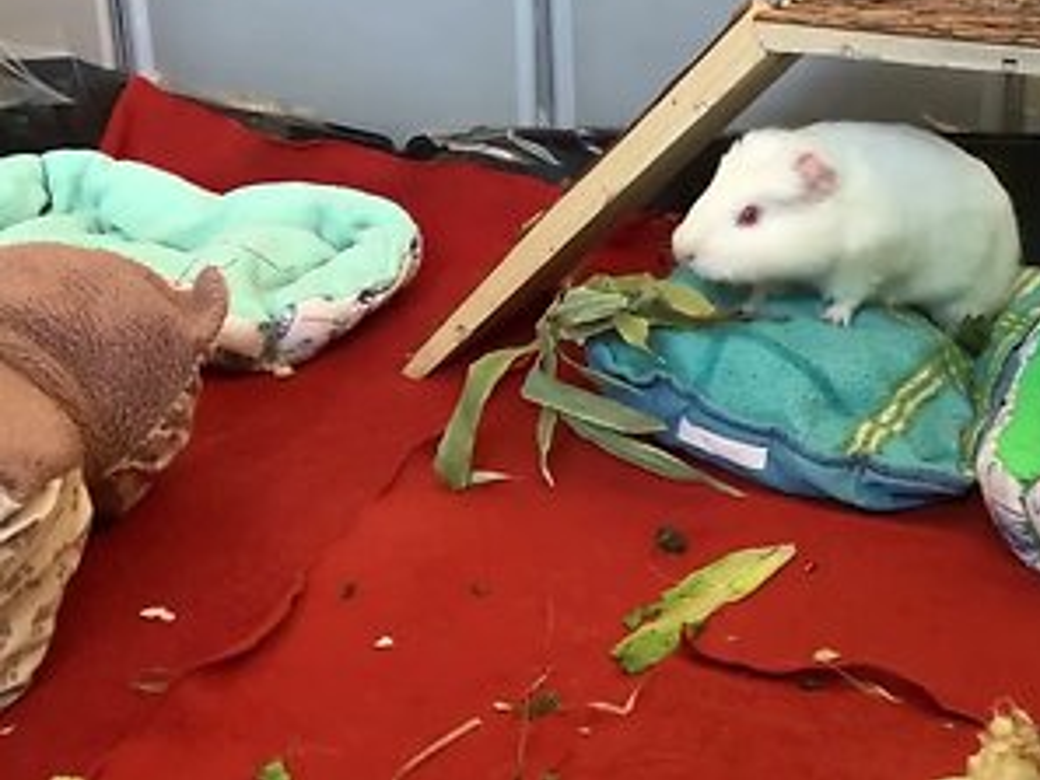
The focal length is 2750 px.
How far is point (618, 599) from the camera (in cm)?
166.0
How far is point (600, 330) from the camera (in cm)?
184.9
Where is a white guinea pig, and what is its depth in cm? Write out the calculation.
Location: (856, 222)
Edge pixels: (695, 204), (1017, 239)
Span in the image = √((1017 - 695)² + (239 - 204)²) = 324 px
Physical span ≈ 22.2 cm
Distance from the camera = focal length · physical span / span in the image = 2750 · 22.2 / 324 = 188.4 cm
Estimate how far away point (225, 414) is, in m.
1.87
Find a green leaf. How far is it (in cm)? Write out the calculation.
Location: (695, 603)
Edge pixels: (618, 659), (793, 547)
Span in the image = √((793 - 618)² + (659 - 547)²) = 208 px
Physical span ≈ 12.5 cm
Distance from the camera = focal length · physical span / span in the image = 2750 · 12.5 / 208 = 165.3 cm
